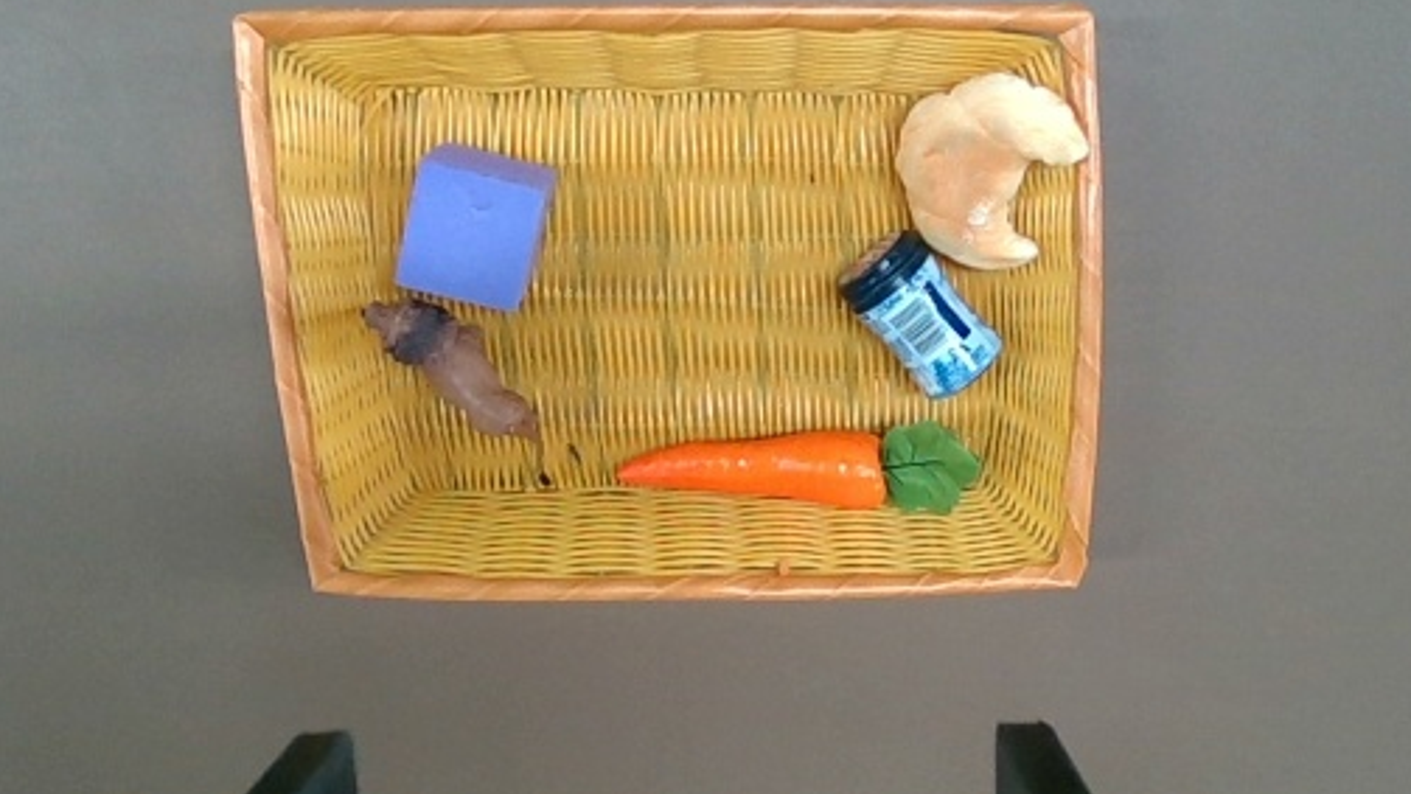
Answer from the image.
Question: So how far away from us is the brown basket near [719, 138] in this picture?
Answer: 56 cm.

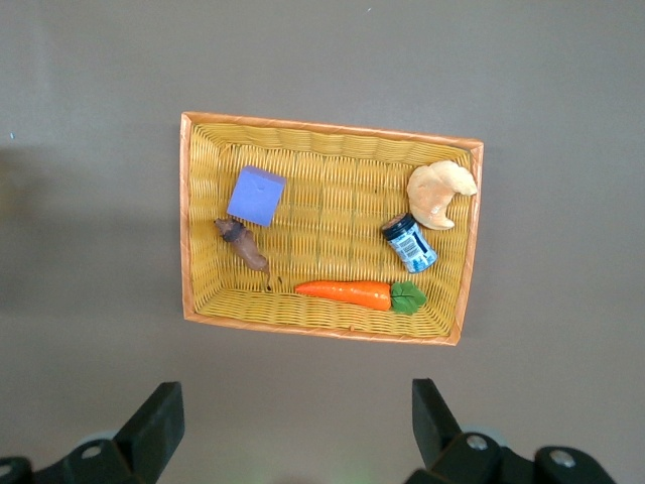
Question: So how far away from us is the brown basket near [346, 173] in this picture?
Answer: 57 cm.

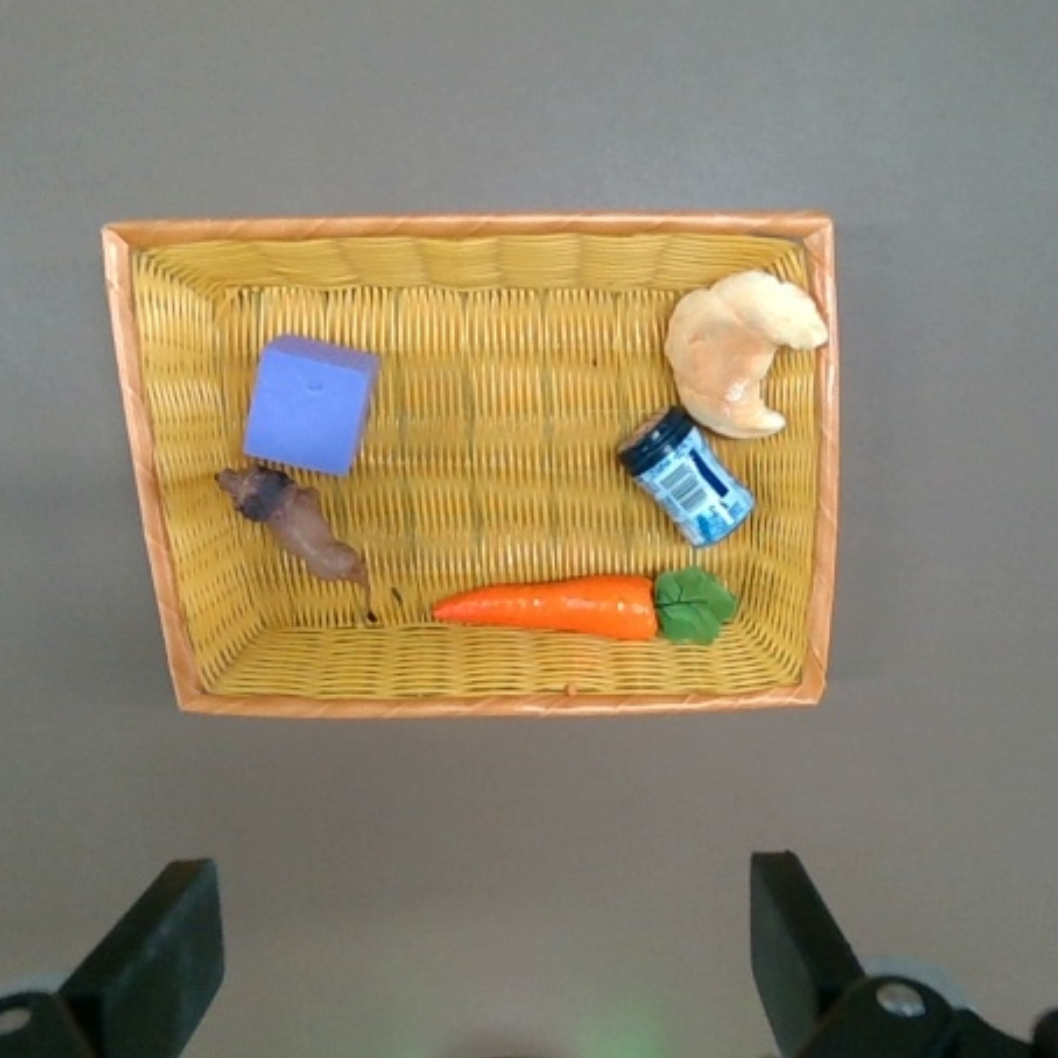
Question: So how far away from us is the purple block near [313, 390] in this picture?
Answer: 49 cm.

